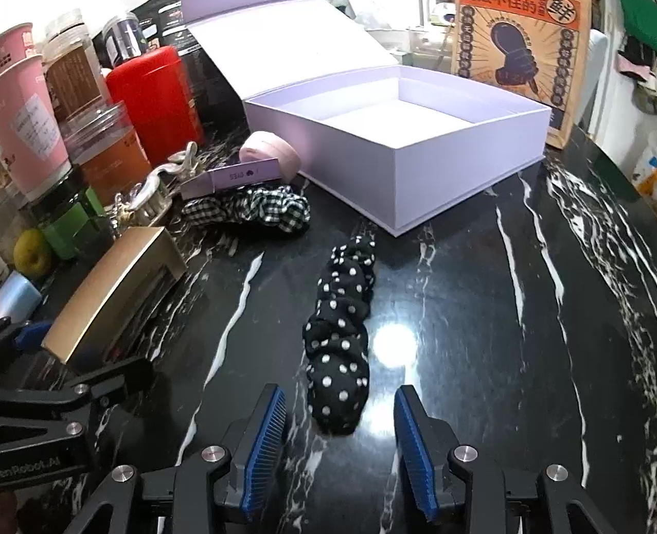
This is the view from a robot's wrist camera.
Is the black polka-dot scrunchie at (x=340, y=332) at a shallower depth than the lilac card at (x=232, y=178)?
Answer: Yes.
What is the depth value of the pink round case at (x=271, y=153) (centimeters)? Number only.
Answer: 22
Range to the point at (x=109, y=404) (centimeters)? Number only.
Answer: 11
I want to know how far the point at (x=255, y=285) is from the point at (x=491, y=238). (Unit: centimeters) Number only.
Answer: 15
